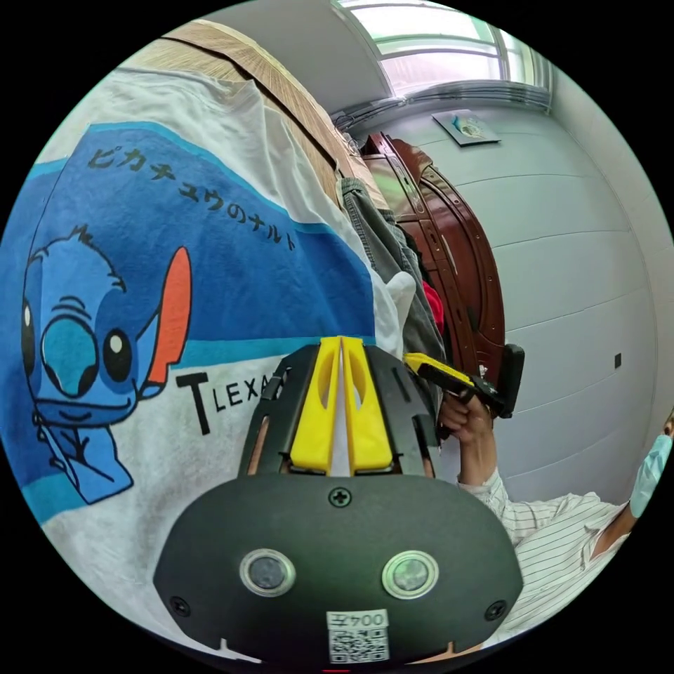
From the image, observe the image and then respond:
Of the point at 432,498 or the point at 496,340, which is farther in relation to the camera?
the point at 496,340

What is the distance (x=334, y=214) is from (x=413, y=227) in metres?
1.506

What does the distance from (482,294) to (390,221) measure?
1.319m

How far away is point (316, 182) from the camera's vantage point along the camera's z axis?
273 millimetres

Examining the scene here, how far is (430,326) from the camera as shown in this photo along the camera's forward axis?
0.497 meters

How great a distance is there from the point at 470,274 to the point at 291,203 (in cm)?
178.8

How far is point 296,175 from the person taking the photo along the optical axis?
0.237 metres

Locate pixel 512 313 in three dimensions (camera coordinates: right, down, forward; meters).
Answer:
(1.622, -0.292, 1.421)

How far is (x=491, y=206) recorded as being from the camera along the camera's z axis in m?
1.372

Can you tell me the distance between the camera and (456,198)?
4.750 ft

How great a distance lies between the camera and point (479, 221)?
138.1 centimetres

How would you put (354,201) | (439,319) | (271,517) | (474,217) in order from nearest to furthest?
(271,517), (354,201), (439,319), (474,217)

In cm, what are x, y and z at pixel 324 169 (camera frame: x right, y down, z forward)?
(-4.0, -49.3, 43.1)

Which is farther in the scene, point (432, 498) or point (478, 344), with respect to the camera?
point (478, 344)

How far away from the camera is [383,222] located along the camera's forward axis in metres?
0.457

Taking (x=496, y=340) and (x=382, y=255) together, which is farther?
(x=496, y=340)

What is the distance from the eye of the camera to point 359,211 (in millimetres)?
461

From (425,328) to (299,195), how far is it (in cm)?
42.0

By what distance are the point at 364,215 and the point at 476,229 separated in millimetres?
1702

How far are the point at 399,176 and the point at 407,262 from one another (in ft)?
5.851

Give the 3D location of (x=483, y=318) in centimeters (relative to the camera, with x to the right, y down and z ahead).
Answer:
(124.9, -22.8, 145.0)

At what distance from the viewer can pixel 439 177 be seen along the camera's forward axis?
148.4 centimetres

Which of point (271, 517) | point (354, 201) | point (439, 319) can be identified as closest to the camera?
point (271, 517)
